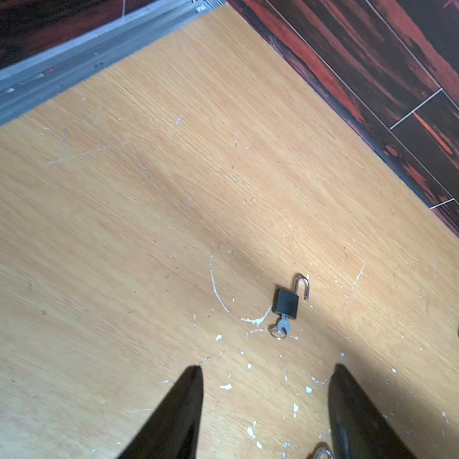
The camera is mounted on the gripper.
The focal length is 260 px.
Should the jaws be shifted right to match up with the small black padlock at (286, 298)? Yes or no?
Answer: yes
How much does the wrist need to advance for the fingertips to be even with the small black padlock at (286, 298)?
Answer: 19.4 cm
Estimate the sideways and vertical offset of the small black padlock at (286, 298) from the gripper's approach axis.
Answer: right 3.2 cm, then down 12.6 cm
